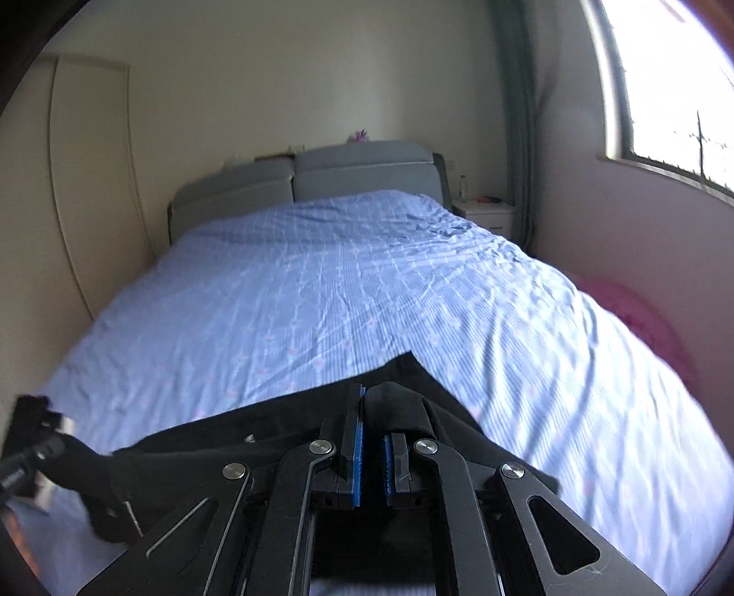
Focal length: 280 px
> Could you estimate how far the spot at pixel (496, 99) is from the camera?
approximately 152 centimeters
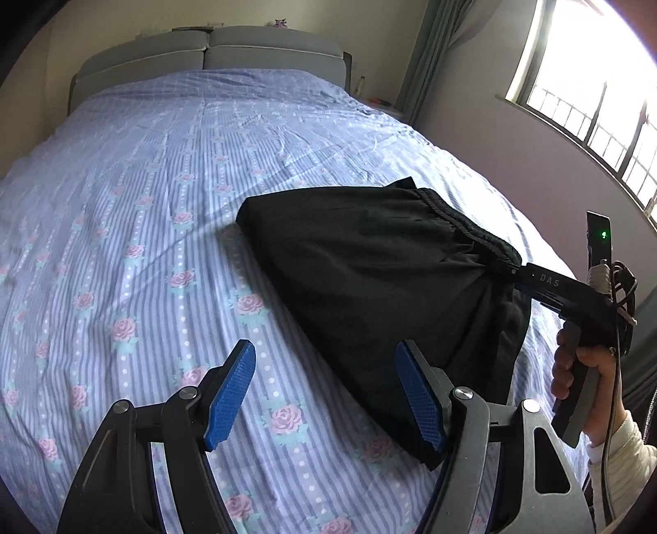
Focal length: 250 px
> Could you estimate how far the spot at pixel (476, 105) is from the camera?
approximately 116 centimeters
